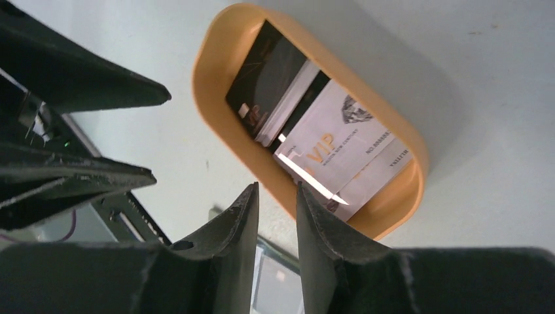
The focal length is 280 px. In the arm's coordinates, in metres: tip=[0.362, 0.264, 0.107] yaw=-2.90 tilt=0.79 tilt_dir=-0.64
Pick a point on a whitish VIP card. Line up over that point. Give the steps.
Whitish VIP card: pixel (338, 137)
Going straight down, the gripper lands at: (331, 154)
Error right in the picture ≈ 0.004 m
Error up in the picture ≈ 0.013 m
Picture right, in the arm's axes = (cos(yaw), sin(yaw)) = (cos(-2.90), sin(-2.90)) = (-0.971, -0.239)
Picture up, in the arm's axes = (-sin(yaw), cos(yaw)) = (0.239, -0.971)
Move = error right × picture right + error up × picture up = 0.004 × (-0.971, -0.239) + 0.013 × (0.239, -0.971) = (-0.001, -0.014) m
Goal = tip + move = (0.362, 0.264) + (-0.001, -0.014) = (0.361, 0.250) m
Length of the move = √((-0.001)² + (-0.014)²) = 0.014 m
Lined up before moving (within 0.02 m)? 0.014 < 0.02, so yes
